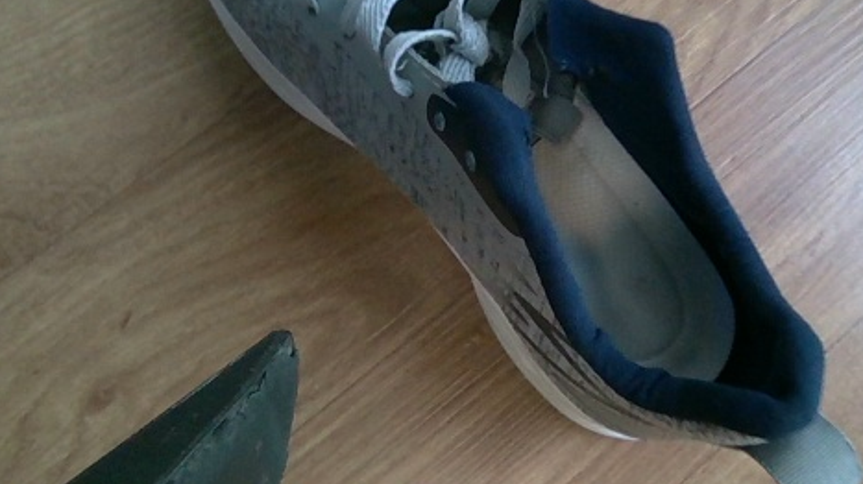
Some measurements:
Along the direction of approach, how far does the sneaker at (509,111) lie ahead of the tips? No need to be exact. 8 cm
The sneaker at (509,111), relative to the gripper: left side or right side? left
